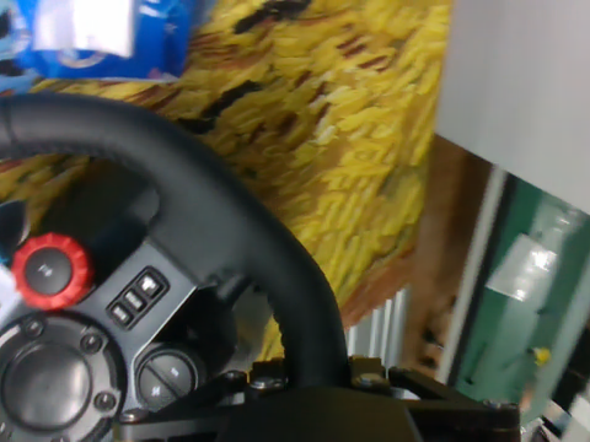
Give me the depth of the point at (1, 188). Round it. About 14 inches.
Which is farther from the spot the photo was taken from, the point at (531, 144) or the point at (148, 26)? The point at (531, 144).
What's the z-distance of the point at (563, 344) from the camera? Round it. About 61 inches.
